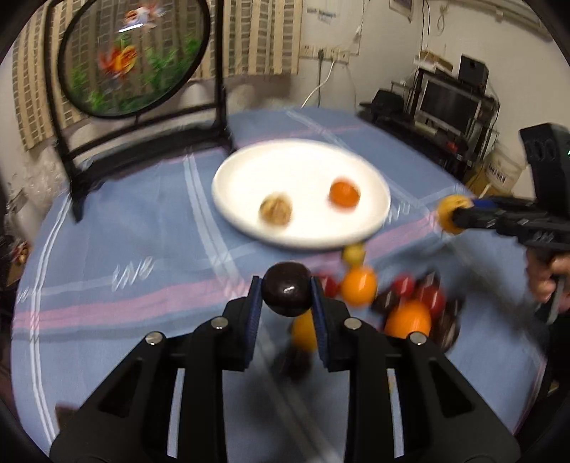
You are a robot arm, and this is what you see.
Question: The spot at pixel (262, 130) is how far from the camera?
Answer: 19.1 in

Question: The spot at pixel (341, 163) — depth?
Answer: 14.8 in

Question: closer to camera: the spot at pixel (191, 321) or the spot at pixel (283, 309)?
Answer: the spot at pixel (283, 309)

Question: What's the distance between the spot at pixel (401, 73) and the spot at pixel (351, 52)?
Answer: 19.7 in

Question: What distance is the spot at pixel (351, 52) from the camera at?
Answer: 37.8 in

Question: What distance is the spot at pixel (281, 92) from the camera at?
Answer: 39.5 in

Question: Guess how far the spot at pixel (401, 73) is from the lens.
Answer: 45.1 in

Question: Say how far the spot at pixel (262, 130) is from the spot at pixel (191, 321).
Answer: 17.4 in

